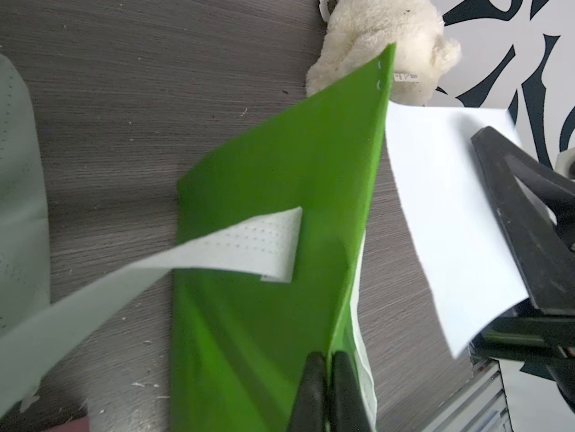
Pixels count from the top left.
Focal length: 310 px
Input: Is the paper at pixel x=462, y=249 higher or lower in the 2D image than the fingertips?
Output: Higher.
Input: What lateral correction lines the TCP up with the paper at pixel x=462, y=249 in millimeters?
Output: Right by 54 mm.
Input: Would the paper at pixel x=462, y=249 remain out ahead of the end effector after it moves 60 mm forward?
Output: No.
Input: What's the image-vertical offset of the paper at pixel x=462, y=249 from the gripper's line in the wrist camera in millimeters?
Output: Up by 17 mm.
